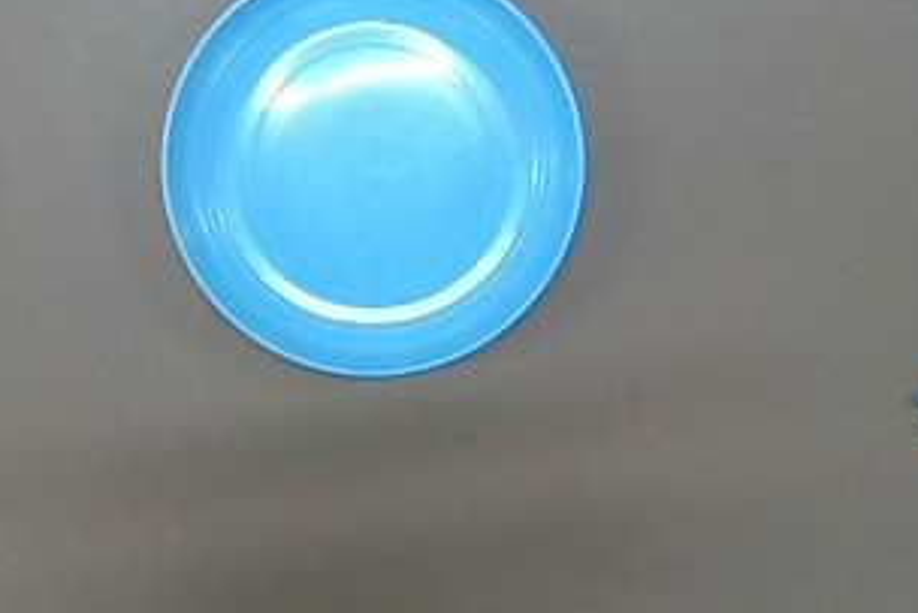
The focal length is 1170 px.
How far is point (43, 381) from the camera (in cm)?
58.8
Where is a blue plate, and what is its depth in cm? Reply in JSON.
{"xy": [375, 155], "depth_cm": 56.4}
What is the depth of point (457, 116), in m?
0.561
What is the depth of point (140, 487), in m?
0.594
